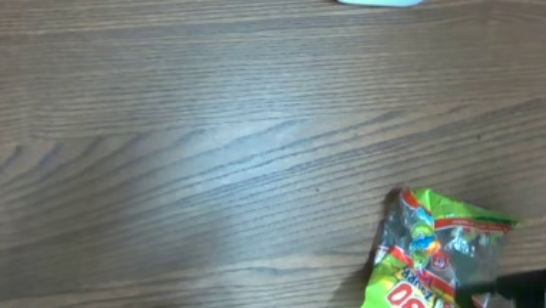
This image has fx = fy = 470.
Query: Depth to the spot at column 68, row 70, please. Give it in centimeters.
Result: About 38.9 cm
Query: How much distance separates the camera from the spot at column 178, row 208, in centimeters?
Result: About 39.7 cm
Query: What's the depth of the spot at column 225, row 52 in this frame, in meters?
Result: About 0.416 m
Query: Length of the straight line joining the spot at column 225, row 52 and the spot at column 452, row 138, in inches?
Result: About 9.1 in
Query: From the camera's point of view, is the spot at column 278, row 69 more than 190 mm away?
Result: Yes
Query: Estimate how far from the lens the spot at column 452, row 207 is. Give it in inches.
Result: About 17.3 in
